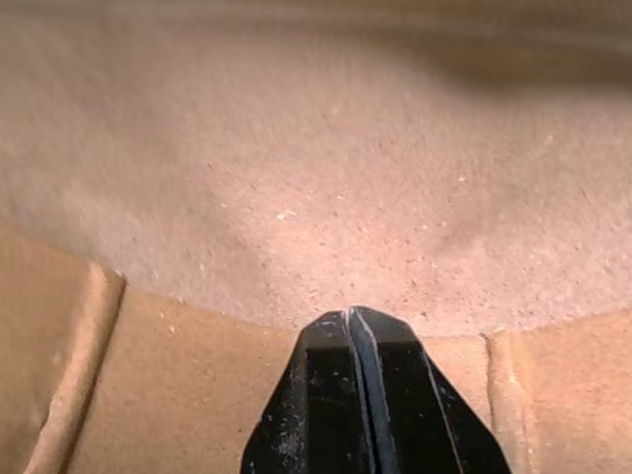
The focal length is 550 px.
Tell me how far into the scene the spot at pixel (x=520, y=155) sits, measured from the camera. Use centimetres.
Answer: It's about 13.3 centimetres away.
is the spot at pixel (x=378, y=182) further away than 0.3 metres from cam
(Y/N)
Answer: N.
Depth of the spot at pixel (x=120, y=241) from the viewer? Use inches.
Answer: Roughly 4.5 inches from the viewpoint.
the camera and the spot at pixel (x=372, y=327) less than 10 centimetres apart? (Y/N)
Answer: Y.
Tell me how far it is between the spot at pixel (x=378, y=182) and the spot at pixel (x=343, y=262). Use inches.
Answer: Estimated: 0.9 inches.
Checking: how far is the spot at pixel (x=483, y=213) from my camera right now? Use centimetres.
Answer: Looks like 12.5 centimetres.
